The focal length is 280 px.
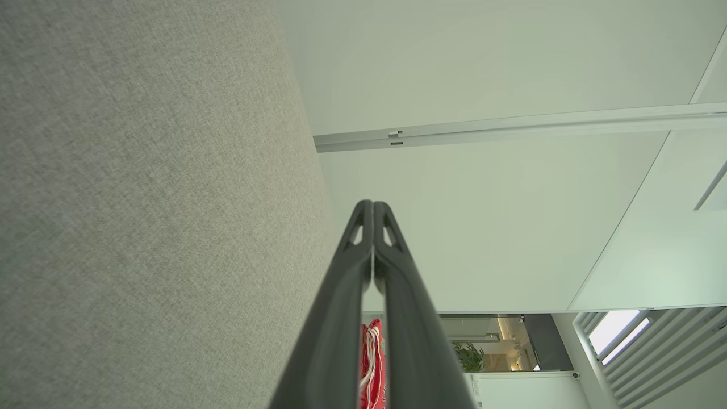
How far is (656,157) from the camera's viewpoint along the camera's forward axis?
0.714m

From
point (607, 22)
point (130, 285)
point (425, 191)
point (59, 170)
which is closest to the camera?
point (59, 170)

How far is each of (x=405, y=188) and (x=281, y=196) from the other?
0.615 meters

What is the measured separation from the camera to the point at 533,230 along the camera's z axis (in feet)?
2.992

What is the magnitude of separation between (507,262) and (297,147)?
98.9cm

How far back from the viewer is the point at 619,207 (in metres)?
0.824

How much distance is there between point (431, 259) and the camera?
3.500ft

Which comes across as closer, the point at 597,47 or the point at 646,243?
the point at 597,47

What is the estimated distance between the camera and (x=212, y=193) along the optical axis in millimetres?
187

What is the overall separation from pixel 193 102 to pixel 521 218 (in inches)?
37.90

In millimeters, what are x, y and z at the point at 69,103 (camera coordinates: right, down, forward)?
(-121, -37, 106)

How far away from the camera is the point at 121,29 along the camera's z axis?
0.417 feet

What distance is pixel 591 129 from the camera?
68.5 cm

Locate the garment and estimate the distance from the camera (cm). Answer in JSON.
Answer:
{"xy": [372, 366], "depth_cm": 51.4}

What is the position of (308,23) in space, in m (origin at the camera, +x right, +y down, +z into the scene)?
(-0.119, -0.369, 0.587)

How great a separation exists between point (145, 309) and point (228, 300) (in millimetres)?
64

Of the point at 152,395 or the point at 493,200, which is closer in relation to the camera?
the point at 152,395

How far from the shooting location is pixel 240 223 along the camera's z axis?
0.215m
